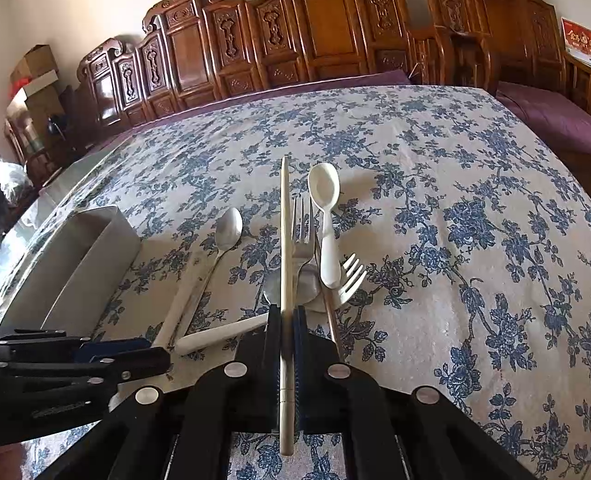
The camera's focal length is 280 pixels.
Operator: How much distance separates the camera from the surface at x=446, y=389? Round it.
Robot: 5 inches
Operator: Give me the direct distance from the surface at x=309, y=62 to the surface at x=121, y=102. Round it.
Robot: 46 inches
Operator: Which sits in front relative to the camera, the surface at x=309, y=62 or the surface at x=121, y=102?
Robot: the surface at x=309, y=62
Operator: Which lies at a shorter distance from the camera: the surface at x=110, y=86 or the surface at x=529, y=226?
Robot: the surface at x=529, y=226
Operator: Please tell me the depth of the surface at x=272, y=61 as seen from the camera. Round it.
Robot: 43 inches
